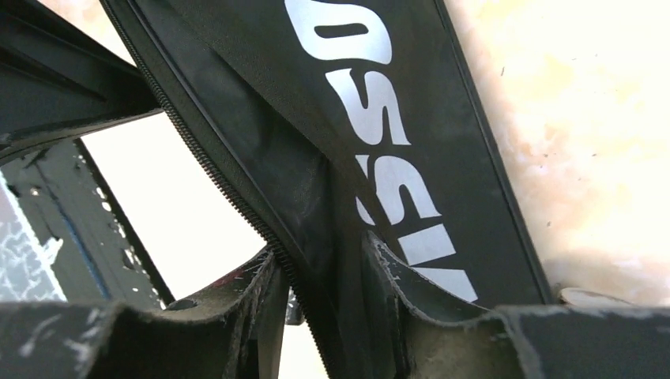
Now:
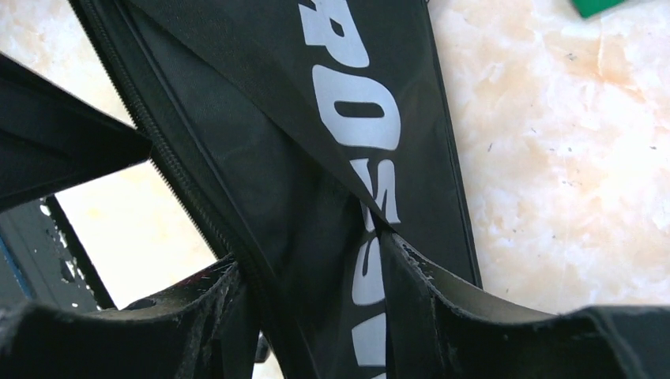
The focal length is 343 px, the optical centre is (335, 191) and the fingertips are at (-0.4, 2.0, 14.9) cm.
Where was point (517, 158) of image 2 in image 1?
[535, 76]
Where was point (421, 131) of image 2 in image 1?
[422, 61]
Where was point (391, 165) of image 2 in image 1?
[386, 81]
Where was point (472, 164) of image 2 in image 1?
[487, 93]
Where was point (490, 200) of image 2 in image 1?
[512, 127]
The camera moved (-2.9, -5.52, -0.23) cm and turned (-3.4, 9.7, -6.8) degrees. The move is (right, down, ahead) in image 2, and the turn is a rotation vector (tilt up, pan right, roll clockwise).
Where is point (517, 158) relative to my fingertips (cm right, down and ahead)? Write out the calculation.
In image 1: (535, 76)
Lens distortion: small
Corrected for the turn = (535, 76) rotated by (3.4, -9.7, 6.8) degrees = (479, 83)
Shift in y = 83 − 158 = -75 px
Pixels from centre = 83 − 191 = -108 px
Depth = (focal length × move down − pixels from centre × move ahead) / shift = (343 × (-5.52) − (-108) × (-0.23)) / (-75) = (-1893.36 − 24.84) / (-75) = -1918.2 / (-75) = 25.6 cm
Right of the camera ≈ 13.8 cm
Down from the camera ≈ -2.5 cm
From the fingertips = (right, down, depth) − fingertips = (13.8, -2.5, 25.6) − (-0.4, 2.0, 14.9) = (14.2, -4.5, 10.7) cm
Between the fingers? no
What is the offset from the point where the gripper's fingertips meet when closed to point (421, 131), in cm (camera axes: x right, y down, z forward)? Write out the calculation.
In image 1: (422, 61)
Lens distortion: small
Corrected for the turn = (422, 61) rotated by (3.4, -9.7, 6.8) degrees = (379, 50)
Shift in y = 50 − 131 = -81 px
Pixels from centre = 50 − 191 = -141 px
Depth = (focal length × move down − pixels from centre × move ahead) / shift = (343 × (-5.52) − (-141) × (-0.23)) / (-81) = (-1893.36 − 32.43) / (-81) = -1925.79 / (-81) = 23.8 cm
Right of the camera = (x − centre x) × depth / focal length = (421 − 335) × 23.8 / 343 = 6.0 cm
Down from the camera = (y − centre y) × depth / focal length = (131 − 191) × 23.8 / 343 = -4.2 cm
From the fingertips = (right, down, depth) − fingertips = (6.0, -4.2, 23.8) − (-0.4, 2.0, 14.9) = (6.4, -6.2, 8.9) cm
Between the fingers? no
